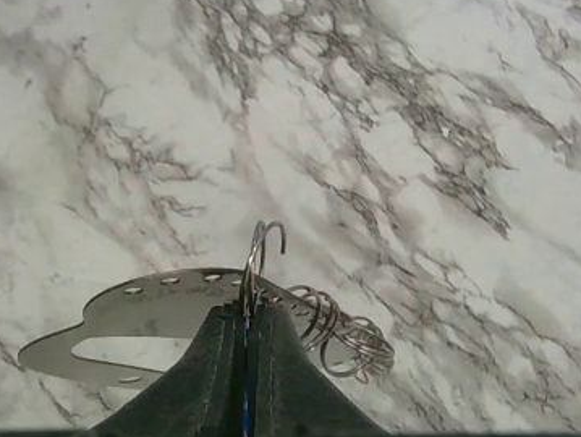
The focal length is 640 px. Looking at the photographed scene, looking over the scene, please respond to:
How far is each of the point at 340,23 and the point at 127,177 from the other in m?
0.211

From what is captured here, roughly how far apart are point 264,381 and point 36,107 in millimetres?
406

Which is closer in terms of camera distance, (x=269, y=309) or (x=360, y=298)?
(x=269, y=309)

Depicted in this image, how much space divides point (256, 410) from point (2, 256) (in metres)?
0.357

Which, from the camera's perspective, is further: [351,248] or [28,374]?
[351,248]

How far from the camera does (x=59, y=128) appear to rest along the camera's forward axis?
440mm

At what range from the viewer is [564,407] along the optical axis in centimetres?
38.5

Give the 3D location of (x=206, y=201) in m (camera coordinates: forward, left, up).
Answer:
(0.425, 0.056, 0.011)

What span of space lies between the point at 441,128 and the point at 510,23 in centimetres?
12.8

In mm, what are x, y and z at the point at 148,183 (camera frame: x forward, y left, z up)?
(428, 96, 23)

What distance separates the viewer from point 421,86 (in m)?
0.486

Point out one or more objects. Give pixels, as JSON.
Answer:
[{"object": "keyring", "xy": [250, 261]}]

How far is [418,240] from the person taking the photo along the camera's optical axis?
42.7 cm

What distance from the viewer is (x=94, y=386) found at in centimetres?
36.5

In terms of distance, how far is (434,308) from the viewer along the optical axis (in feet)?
1.333

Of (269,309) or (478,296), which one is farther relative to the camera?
(478,296)

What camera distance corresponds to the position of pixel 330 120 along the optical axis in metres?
0.464

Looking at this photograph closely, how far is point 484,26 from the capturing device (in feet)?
1.705
